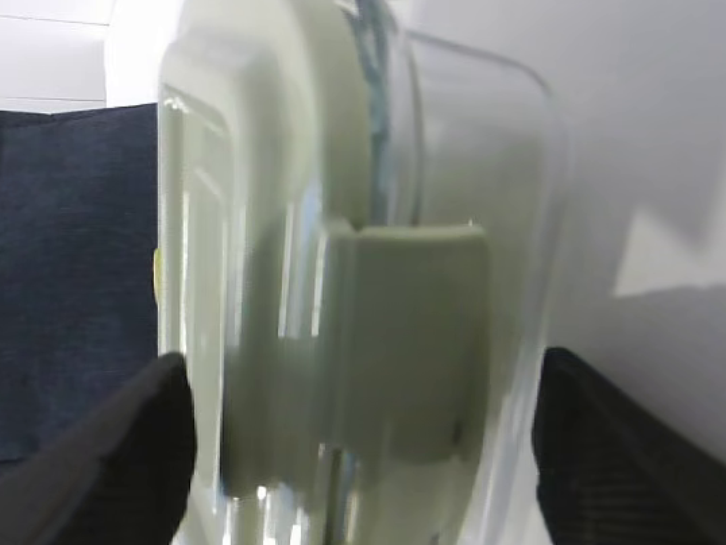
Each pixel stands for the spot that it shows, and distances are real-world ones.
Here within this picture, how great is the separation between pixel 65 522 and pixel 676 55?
0.102 meters

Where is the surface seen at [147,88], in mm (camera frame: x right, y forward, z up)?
(-188, 579, 161)

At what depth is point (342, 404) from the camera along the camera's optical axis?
0.093 m

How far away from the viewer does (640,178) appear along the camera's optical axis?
10.7cm

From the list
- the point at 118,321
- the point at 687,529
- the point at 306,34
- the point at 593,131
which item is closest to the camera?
the point at 687,529

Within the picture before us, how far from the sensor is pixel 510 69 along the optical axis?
13.3 cm

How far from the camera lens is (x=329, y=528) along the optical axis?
0.102 m

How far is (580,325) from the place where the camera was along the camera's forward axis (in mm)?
122

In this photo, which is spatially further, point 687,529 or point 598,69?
point 598,69

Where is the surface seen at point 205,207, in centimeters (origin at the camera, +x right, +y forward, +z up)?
(-3.2, 13.6, 1.4)

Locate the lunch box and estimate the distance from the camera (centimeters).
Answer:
(335, 296), 8.8 centimeters

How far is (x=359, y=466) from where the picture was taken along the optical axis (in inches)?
3.84

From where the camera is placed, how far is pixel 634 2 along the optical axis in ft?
0.342

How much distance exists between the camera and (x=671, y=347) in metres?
0.105

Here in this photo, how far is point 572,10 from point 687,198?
41mm

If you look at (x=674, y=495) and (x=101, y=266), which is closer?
(x=674, y=495)

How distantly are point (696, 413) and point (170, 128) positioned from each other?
120 mm

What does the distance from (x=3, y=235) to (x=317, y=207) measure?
0.327 m
